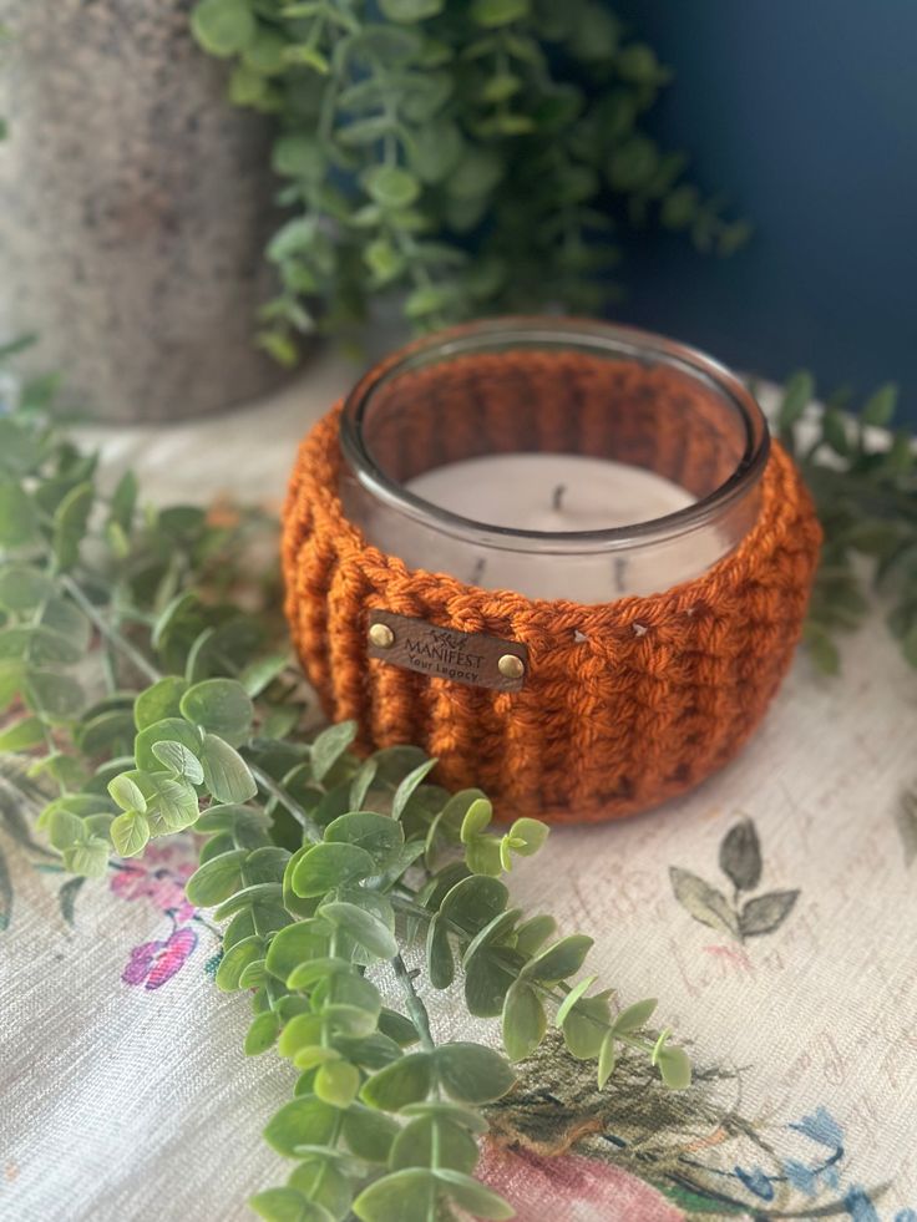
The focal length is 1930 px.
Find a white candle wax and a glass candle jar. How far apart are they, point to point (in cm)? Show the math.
White candle wax: pixel (548, 513), depth ≈ 48.8 cm
Glass candle jar: pixel (552, 460), depth ≈ 51.7 cm
Gap in the image plane ≈ 1.6 cm
Depth gap = 51.7 - 48.8 = 2.9 cm
Distance = sqrt(gap in the image plane^2 + depth gap^2) = sqrt(1.6^2 + 2.9^2) = 3.3 cm
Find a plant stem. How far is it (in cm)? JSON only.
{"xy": [511, 970], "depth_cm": 39.7}
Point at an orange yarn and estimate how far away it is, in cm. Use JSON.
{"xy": [586, 659], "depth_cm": 41.9}
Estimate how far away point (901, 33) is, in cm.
52.8
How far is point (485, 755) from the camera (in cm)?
43.8
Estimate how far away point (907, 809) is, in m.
0.473
